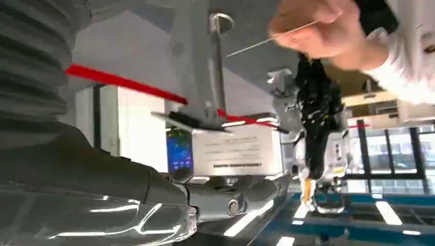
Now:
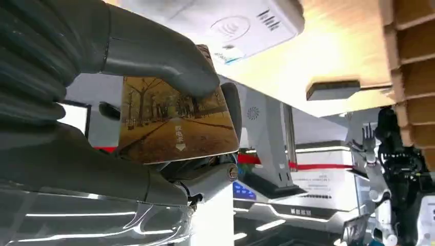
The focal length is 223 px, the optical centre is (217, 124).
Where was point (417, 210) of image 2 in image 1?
[324, 146]
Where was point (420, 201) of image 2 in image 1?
[326, 138]
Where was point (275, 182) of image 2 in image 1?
[201, 118]
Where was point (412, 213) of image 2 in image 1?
[320, 149]
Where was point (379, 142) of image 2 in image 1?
[298, 89]
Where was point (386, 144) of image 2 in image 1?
[303, 90]
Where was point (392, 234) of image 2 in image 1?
[305, 167]
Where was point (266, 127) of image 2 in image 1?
[191, 63]
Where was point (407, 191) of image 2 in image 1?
[317, 131]
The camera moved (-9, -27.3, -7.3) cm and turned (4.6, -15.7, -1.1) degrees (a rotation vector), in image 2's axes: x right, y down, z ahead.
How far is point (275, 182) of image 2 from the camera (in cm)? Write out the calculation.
In image 1: (201, 118)
Lens distortion: small
Without the rotation = (201, 118) rotated by (-4.6, 15.7, 1.1) degrees = (263, 136)
Shift in y = 136 - 182 = -46 px
Pixels from centre = 136 - 124 = 12 px
Depth = (focal length * move down - pixels from centre * move ahead) / shift = (223 * (-27.3) - 12 * (-7.3)) / (-46) = (-6087.9 - (-87.6)) / (-46) = -6000.3 / (-46) = 130.4 cm
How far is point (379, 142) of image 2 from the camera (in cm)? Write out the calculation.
In image 1: (298, 89)
Lens distortion: small
Without the rotation = (298, 89) rotated by (-4.6, 15.7, 1.1) degrees = (376, 106)
Shift in y = 106 - 142 = -36 px
Pixels from centre = 106 - 124 = -18 px
Depth = (focal length * move down - pixels from centre * move ahead) / shift = (223 * (-27.3) - (-18) * (-7.3)) / (-36) = (-6087.9 - 131.4) / (-36) = -6219.3 / (-36) = 172.8 cm
